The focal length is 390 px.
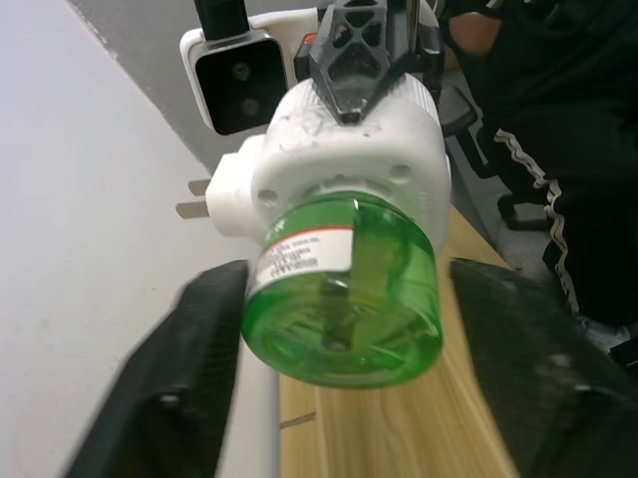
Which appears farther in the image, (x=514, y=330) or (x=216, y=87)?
(x=216, y=87)

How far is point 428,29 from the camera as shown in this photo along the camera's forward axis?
15.7 centimetres

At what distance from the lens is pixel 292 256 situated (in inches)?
3.34

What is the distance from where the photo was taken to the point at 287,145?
96 millimetres

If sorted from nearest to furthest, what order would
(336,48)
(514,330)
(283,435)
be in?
(514,330) < (336,48) < (283,435)

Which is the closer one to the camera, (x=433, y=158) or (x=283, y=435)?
(x=433, y=158)

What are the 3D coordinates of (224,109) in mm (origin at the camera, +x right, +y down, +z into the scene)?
(-42, -58, 178)

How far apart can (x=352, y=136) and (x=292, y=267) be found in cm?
3.3

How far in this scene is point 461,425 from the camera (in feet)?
1.122

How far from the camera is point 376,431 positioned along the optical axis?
0.386 meters

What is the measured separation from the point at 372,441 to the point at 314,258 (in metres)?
0.359

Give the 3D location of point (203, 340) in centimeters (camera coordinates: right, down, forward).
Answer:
(-1.9, 1.7, 6.7)

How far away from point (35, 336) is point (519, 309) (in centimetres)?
36.9

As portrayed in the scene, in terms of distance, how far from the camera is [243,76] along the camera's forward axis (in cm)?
17.1

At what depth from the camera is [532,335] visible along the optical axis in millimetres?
65

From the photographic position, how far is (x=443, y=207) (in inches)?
3.98

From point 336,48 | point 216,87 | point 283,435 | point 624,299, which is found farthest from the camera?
point 624,299

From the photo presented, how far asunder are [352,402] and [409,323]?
0.379 m

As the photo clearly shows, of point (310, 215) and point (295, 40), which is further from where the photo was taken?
point (295, 40)

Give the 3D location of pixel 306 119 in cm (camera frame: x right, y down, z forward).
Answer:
(-0.3, -3.0, 10.0)

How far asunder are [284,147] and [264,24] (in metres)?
0.107

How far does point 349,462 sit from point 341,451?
16 millimetres

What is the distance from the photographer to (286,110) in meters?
0.108
